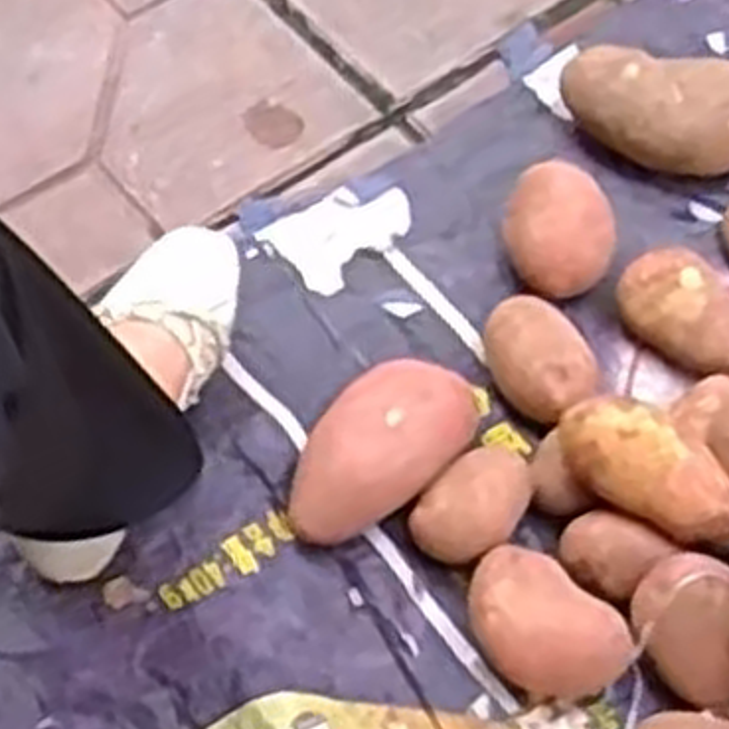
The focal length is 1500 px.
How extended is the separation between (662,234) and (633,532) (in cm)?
26.3

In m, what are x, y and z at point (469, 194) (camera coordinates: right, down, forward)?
(0.072, -0.118, 1.076)

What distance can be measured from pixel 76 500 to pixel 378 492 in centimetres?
20.5

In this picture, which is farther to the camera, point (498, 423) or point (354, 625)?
point (498, 423)

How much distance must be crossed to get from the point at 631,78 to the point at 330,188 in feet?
0.717

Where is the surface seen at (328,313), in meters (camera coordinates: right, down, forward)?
(-0.024, -0.034, 1.023)

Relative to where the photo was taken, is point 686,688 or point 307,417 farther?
point 307,417

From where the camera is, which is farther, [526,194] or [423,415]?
[526,194]

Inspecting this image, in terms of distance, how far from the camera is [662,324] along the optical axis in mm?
987

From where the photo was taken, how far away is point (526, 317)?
3.236 feet

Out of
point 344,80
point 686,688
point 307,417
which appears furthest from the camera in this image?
point 344,80

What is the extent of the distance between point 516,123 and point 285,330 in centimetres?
24.2

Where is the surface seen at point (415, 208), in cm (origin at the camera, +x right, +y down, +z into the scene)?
(3.5, -10.8, 107.3)

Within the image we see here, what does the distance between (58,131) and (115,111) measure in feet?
0.146

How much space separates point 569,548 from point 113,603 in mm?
280

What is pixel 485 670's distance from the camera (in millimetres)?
895

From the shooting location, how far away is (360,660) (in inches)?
35.06

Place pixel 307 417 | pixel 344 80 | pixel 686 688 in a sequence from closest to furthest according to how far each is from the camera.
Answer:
pixel 686 688, pixel 307 417, pixel 344 80

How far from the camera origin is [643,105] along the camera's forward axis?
1068mm

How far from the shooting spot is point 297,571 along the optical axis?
0.916 metres

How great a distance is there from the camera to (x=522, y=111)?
1.122 m

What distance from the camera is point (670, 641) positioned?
86.7 centimetres

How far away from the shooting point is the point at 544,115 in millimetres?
1119
